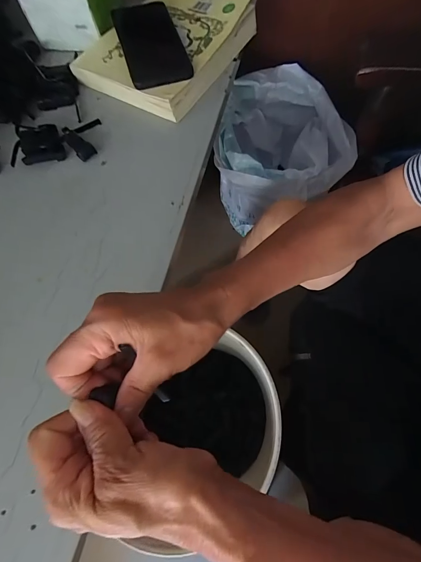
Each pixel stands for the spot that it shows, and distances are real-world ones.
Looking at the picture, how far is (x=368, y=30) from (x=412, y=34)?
82 mm

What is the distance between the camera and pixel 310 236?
0.834ft

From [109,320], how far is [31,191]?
273 mm

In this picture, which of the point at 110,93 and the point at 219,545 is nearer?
the point at 219,545

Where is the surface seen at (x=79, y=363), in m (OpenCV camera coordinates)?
(-0.075, 0.048, 0.196)

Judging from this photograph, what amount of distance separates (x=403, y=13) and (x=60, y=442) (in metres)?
0.773

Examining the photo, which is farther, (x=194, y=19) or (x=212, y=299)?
(x=194, y=19)

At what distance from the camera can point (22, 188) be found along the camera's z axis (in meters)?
0.385

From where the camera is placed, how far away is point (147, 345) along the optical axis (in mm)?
197

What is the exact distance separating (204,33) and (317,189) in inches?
12.51

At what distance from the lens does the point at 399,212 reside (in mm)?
270

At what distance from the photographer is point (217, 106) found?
1.370ft

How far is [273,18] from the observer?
0.605m

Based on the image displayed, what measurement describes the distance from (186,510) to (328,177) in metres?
0.570

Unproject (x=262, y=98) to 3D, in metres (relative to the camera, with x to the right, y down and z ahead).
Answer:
(0.129, -0.434, 0.705)

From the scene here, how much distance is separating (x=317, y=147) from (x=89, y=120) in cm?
45.3

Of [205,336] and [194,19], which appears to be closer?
[205,336]

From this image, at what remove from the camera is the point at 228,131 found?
64.0 cm

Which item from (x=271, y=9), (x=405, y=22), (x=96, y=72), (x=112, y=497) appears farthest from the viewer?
(x=271, y=9)

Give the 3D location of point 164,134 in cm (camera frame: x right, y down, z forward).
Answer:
(-5.5, -19.3, 40.6)

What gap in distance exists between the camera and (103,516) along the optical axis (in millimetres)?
165

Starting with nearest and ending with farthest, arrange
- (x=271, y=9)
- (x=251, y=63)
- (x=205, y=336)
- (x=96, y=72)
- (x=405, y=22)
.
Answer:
(x=205, y=336) < (x=96, y=72) < (x=405, y=22) < (x=271, y=9) < (x=251, y=63)

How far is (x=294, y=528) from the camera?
18.9cm
